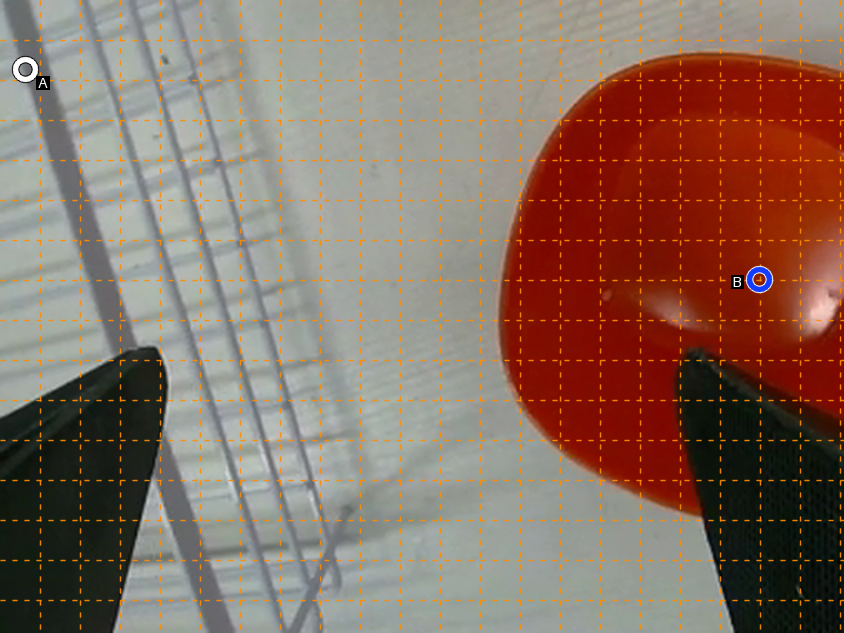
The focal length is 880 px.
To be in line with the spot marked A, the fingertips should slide 91 mm left.
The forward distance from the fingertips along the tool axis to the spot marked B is 79 mm.
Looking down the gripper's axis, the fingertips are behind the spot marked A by 77 mm.
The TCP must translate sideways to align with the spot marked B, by 105 mm right.
